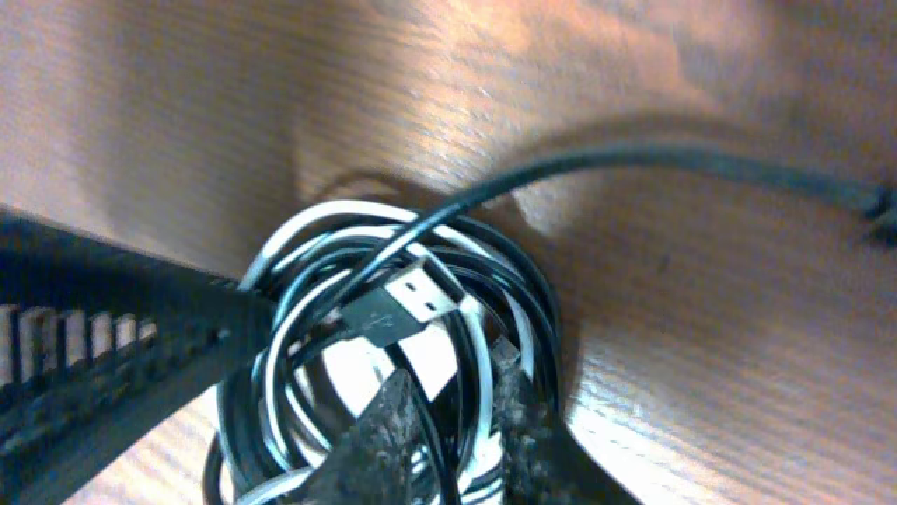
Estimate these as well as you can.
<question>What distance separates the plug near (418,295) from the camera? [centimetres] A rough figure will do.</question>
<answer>about 11 centimeters</answer>
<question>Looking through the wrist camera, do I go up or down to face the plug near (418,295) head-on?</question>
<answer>up</answer>
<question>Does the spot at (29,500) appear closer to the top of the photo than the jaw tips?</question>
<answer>no</answer>
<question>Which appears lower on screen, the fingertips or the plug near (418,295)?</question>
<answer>the fingertips</answer>
